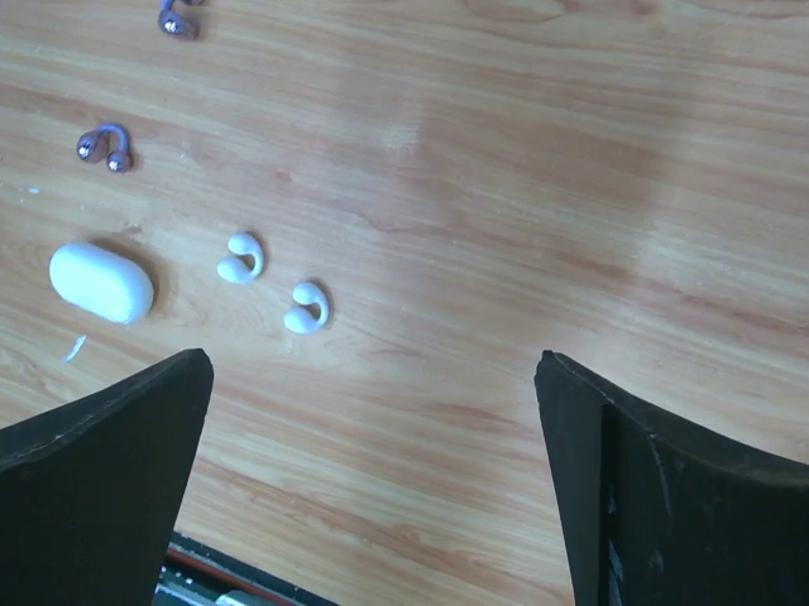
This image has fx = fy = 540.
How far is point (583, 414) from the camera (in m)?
0.107
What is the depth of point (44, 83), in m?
0.319
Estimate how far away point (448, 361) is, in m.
0.289
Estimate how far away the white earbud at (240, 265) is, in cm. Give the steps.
Actual size ~ 2.8 cm
Endpoints: (232, 283), (254, 237)
Apparent size = sqrt((254 - 232)**2 + (283 - 237)**2) = 51 px
Depth = focal length * actual size / apparent size = 540 * 2.8 / 51 = 29.6 cm
